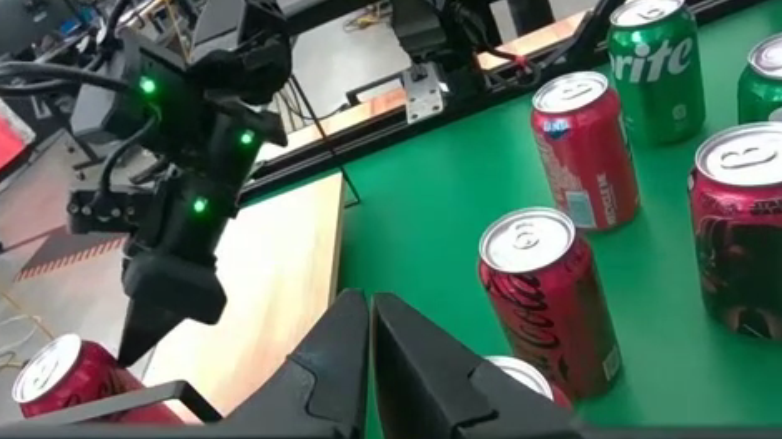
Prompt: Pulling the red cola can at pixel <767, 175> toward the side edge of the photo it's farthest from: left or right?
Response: left

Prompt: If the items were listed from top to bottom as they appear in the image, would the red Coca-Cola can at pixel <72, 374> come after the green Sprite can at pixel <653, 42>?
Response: yes

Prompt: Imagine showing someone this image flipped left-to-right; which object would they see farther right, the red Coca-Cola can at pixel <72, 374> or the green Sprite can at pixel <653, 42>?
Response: the red Coca-Cola can

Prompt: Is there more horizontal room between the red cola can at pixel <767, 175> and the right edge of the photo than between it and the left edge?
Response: no

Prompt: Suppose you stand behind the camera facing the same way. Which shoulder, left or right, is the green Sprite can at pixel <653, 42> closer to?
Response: right

